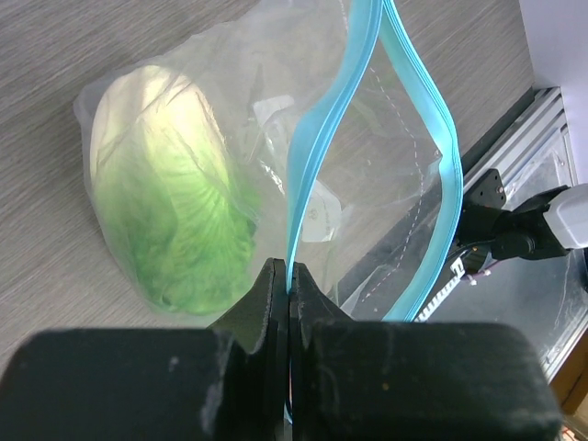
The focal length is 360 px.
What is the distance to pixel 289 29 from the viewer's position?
35.4 cm

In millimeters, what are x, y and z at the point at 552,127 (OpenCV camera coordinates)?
(451, -167, 623)

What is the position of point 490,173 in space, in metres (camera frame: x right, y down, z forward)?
(0.296, -0.075, 0.543)

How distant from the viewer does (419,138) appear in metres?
0.467

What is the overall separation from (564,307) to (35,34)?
98.0cm

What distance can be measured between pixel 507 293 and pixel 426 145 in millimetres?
353

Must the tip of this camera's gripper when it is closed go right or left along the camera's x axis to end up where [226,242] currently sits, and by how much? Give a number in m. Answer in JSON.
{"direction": "left", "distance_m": 0.050}

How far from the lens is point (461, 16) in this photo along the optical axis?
467 mm

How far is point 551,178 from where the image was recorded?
2.141 feet

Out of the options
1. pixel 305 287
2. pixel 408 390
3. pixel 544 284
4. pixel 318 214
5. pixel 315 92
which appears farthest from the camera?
pixel 544 284

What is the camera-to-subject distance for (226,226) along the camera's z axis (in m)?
0.283

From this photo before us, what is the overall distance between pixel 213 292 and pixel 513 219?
0.377 m

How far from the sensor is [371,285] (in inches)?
18.33

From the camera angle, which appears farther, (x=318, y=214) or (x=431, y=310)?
(x=431, y=310)

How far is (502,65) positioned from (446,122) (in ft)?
1.463

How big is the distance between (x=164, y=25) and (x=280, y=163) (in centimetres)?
15.4

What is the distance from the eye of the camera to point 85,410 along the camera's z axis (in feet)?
0.096

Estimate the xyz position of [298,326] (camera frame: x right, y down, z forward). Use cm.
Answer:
(0.1, 2.4, 8.2)

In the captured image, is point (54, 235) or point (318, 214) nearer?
point (54, 235)

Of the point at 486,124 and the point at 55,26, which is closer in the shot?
the point at 55,26

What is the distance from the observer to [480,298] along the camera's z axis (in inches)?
23.81

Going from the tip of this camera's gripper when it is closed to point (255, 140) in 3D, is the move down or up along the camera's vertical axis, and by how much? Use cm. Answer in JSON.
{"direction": "up", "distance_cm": 9.7}

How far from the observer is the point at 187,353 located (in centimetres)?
3.3

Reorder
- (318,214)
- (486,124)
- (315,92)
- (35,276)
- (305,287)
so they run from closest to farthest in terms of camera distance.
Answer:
(305,287), (35,276), (315,92), (318,214), (486,124)

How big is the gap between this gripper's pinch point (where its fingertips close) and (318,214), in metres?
0.261

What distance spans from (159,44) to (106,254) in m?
0.182

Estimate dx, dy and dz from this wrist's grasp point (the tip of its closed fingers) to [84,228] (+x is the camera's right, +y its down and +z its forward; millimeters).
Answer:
(-170, -13, 146)
